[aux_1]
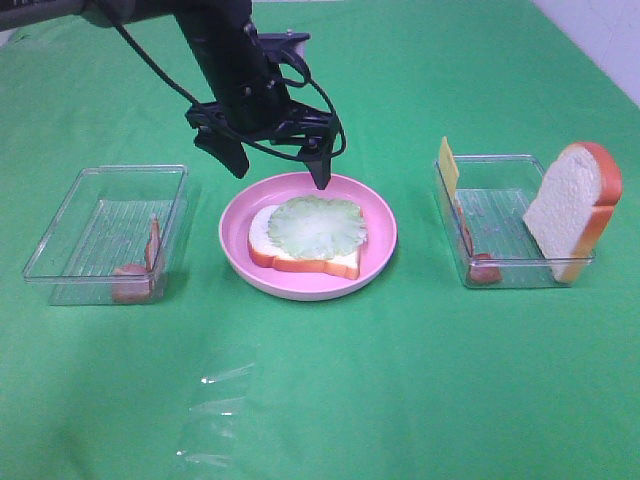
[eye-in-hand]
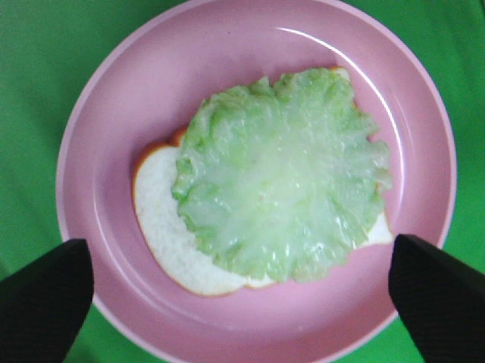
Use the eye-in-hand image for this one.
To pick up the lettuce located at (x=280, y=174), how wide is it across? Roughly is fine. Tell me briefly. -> To fit around the lettuce located at (x=280, y=174), the fingers should spread 11 cm.
